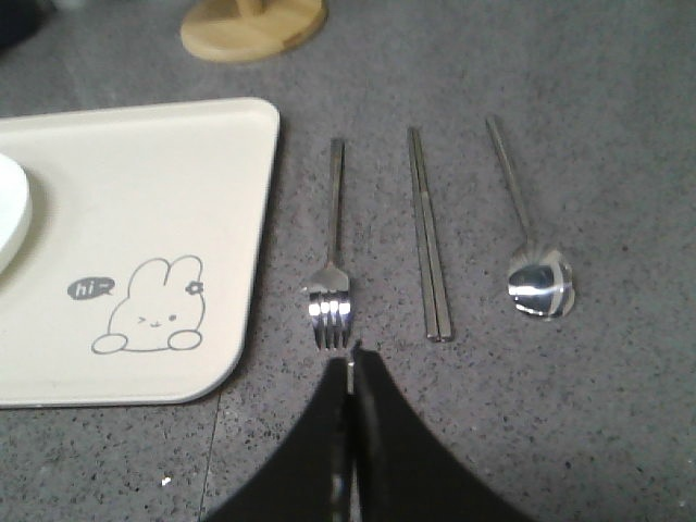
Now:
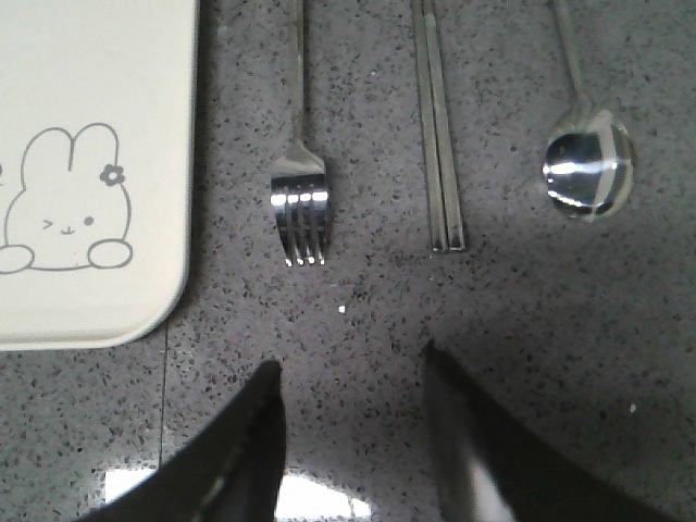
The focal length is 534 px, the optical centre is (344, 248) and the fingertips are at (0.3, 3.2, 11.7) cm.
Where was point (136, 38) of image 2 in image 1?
[223, 205]
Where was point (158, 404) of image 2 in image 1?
[206, 452]
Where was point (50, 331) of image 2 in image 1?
[131, 392]
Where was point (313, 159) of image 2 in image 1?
[341, 275]
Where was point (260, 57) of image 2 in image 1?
[307, 217]
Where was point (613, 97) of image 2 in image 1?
[557, 241]
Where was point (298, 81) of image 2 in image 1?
[332, 231]
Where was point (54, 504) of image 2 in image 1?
out of view
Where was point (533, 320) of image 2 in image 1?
[507, 391]
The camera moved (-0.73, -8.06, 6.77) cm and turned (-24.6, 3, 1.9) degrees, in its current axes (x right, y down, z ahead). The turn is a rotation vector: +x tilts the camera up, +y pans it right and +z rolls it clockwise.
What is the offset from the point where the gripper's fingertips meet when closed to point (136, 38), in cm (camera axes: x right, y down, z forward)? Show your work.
In image 1: (223, 205)
Lens distortion: small
Corrected for the turn = (223, 205) rotated by (24.6, -3, -1.9) degrees = (168, -48)
Disparity in y = -48 - 38 = -86 px
Pixels from centre = -48 - 248 = -296 px
Depth = (focal length * move down - pixels from centre * move ahead) / disparity = (534 * (-8.06) - (-296) * 6.77) / (-86) = (-4304.04 - (-2003.92)) / (-86) = -2300.12 / (-86) = 26.7 cm
Right of the camera = (x - centre x) * depth / focal length = (136 - 344) * 26.7 / 534 = -10.4 cm
Down from the camera = (y - centre y) * depth / focal length = (38 - 248) * 26.7 / 534 = -10.5 cm
Offset = (right, down, depth) - fingertips = (-10.4, -10.5, 26.7) - (0.3, 3.2, 11.7) = (-10.7, -13.7, 15.0) cm
Between the fingers? no
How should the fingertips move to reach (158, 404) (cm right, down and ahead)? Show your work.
In image 1: (206, 452)
Lens distortion: small
Corrected for the turn = (206, 452) rotated by (24.6, -3, -1.9) degrees = (188, 219)
Disparity in y = 219 - 404 = -185 px
Pixels from centre = 219 - 248 = -29 px
Depth = (focal length * move down - pixels from centre * move ahead) / disparity = (534 * (-8.06) - (-29) * 6.77) / (-185) = (-4304.04 - (-196.33)) / (-185) = -4107.71 / (-185) = 22.2 cm
Right of the camera = (x - centre x) * depth / focal length = (158 - 344) * 22.2 / 534 = -7.7 cm
Down from the camera = (y - centre y) * depth / focal length = (404 - 248) * 22.2 / 534 = 6.5 cm
Offset = (right, down, depth) - fingertips = (-7.7, 6.5, 22.2) - (0.3, 3.2, 11.7) = (-8.0, 3.3, 10.5) cm
Between the fingers? no
